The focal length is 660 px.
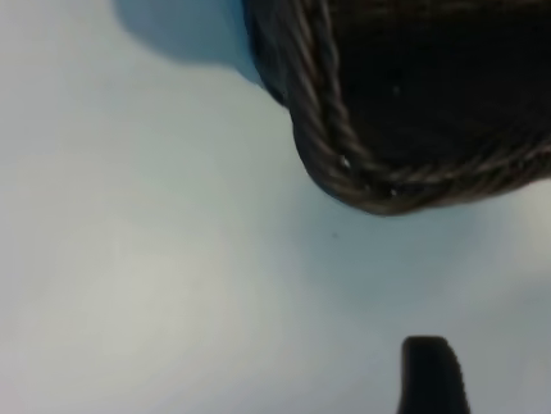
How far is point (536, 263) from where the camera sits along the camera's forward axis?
336 millimetres

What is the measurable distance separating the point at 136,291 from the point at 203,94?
3.29 inches

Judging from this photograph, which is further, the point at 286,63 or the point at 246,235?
the point at 246,235

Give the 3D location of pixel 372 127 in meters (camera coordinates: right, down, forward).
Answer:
(0.035, -0.029, 0.238)

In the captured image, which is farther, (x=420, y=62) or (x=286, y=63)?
(x=420, y=62)

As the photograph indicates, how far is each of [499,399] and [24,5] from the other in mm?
292

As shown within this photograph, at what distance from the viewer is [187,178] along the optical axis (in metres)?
0.269

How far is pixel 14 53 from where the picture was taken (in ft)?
0.752

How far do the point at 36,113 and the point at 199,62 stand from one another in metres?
0.062

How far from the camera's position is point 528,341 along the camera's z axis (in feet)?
1.147

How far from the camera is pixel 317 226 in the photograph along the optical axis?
298 mm

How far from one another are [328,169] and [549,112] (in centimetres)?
10.3

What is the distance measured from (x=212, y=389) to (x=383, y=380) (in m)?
0.087

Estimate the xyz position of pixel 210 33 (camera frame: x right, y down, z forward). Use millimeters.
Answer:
(-25, -67, 256)

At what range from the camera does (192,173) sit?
269mm

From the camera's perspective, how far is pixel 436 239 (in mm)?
317

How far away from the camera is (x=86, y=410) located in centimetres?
27.8

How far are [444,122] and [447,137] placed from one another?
15 millimetres

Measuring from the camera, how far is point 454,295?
0.327 meters

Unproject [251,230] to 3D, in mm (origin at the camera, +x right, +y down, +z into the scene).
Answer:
(-10, 10, 287)
